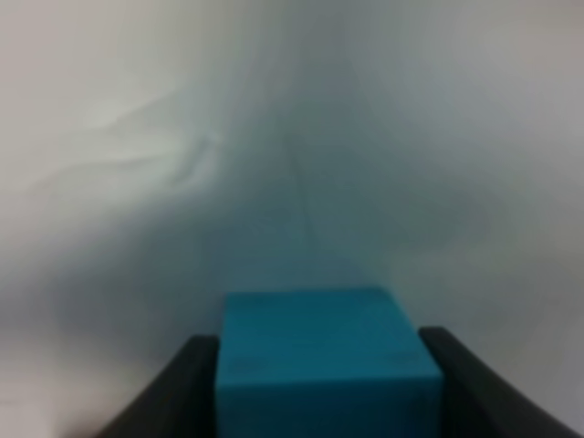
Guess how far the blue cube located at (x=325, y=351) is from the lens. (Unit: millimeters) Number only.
105
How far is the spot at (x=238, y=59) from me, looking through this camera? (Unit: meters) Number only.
0.119
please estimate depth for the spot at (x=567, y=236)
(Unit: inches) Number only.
5.4
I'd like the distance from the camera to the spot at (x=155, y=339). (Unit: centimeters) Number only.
13.2
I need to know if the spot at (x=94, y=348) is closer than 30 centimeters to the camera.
Yes.
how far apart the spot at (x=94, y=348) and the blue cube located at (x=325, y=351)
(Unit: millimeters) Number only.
59
